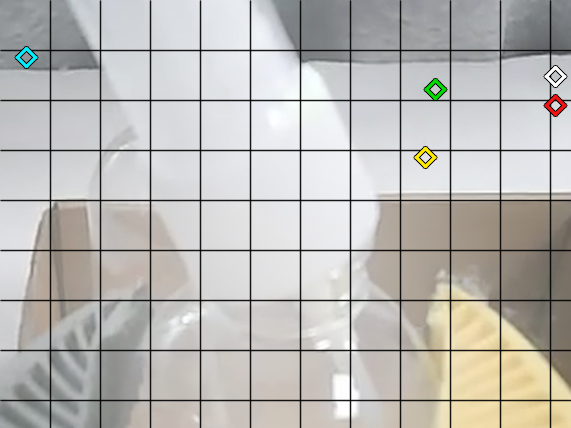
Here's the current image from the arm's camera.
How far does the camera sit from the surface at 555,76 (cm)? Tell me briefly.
It's 45.1 centimeters away.

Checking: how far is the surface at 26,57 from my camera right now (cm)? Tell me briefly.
43.9 centimeters.

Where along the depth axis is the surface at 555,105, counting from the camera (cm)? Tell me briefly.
Close to 42.8 centimeters.

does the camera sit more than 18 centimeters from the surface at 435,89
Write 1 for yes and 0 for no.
1

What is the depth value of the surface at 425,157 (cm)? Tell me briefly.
I'd say 39.0 centimeters.

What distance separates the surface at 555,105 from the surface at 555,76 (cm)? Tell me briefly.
Close to 3.0 centimeters.

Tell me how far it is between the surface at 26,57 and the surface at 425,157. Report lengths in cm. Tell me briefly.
They're about 21.9 centimeters apart.

